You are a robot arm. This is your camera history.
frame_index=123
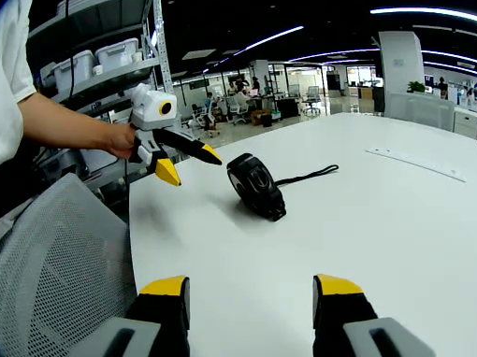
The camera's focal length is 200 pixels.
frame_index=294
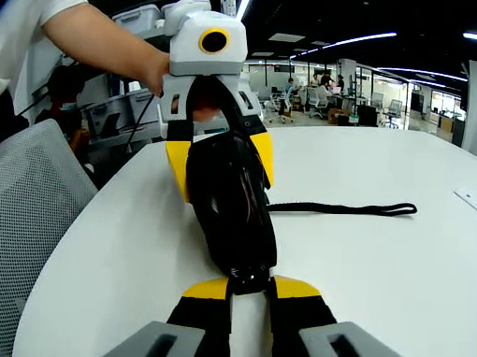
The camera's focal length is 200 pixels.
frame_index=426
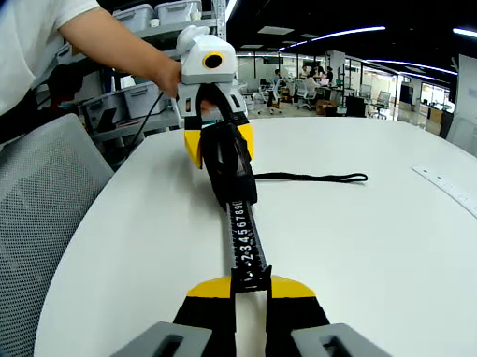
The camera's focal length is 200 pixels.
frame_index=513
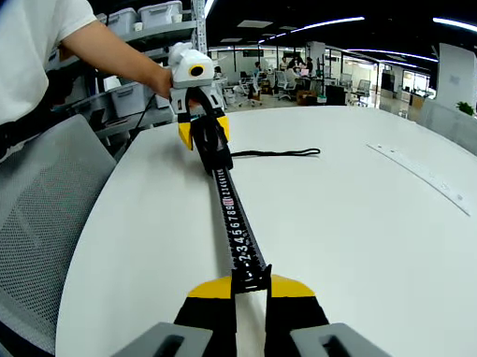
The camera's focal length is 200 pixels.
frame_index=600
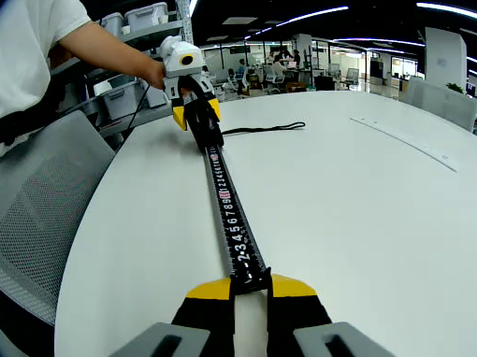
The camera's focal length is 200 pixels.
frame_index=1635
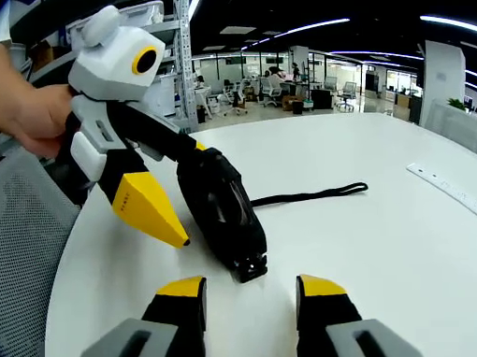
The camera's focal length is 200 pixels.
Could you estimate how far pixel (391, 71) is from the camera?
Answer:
166.5 in
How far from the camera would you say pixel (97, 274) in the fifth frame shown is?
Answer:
5.5 in
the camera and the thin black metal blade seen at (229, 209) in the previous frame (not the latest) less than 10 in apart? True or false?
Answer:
true
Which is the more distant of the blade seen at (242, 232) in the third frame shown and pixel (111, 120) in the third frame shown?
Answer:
pixel (111, 120) in the third frame shown
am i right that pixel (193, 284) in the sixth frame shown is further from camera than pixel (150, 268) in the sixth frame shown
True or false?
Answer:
false
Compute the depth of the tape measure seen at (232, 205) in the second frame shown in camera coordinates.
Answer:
4.3 in
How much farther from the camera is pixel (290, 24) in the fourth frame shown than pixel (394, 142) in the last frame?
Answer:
146.0 in
